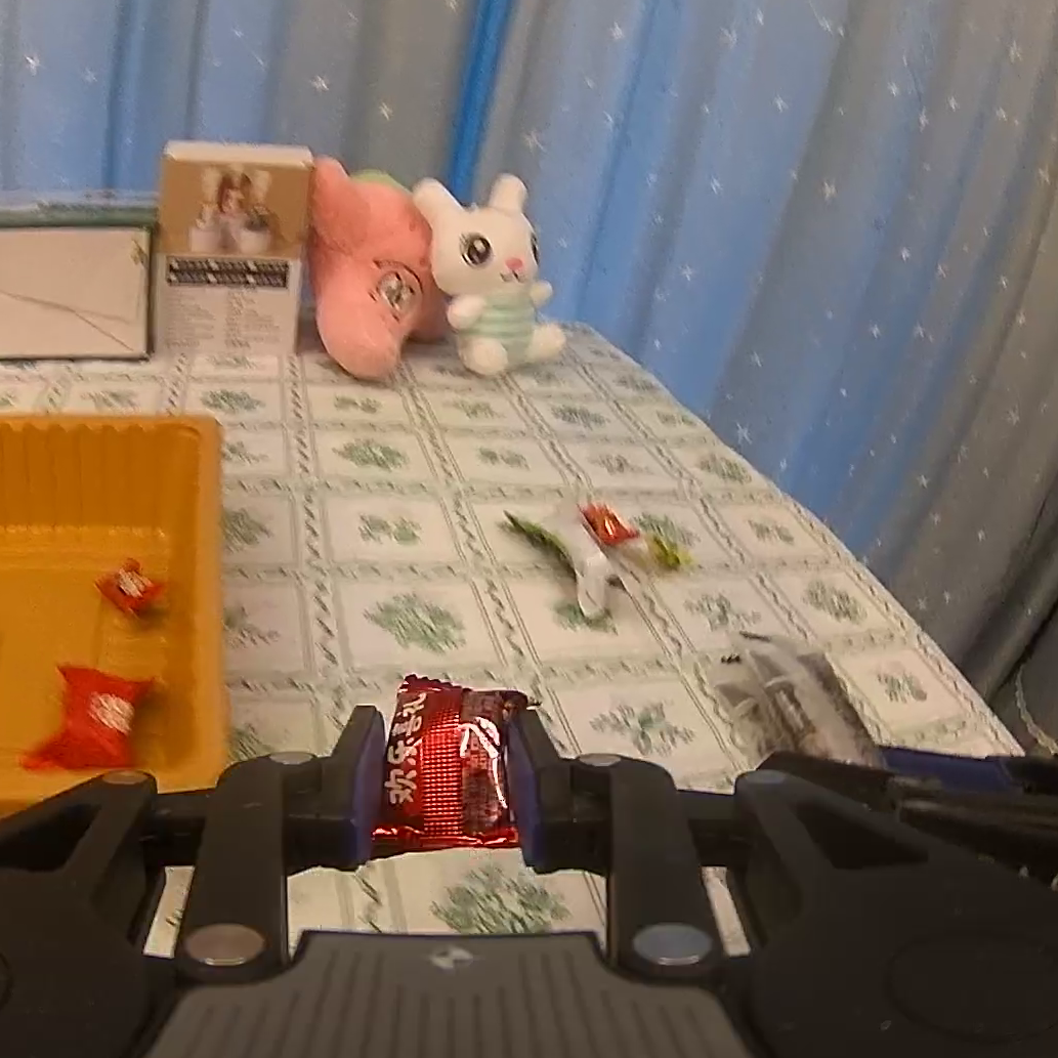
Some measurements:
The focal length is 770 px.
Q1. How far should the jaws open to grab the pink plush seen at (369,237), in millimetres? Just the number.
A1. 113

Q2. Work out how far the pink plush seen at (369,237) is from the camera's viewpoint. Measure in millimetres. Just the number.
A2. 669

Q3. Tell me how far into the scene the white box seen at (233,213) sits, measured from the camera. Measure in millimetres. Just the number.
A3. 604

